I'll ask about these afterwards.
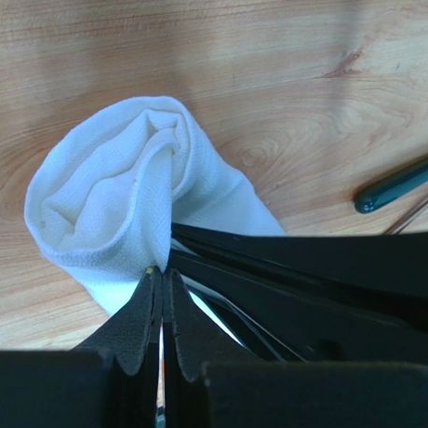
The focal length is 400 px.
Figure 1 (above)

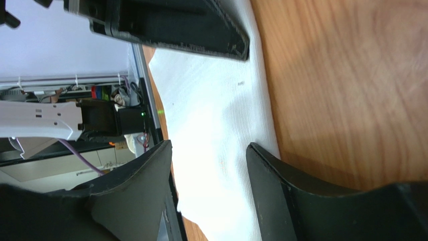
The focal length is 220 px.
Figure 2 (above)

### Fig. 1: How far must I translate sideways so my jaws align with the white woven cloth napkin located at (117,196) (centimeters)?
left 1.6 cm

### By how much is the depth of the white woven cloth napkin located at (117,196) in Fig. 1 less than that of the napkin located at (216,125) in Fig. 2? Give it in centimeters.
5.6 cm

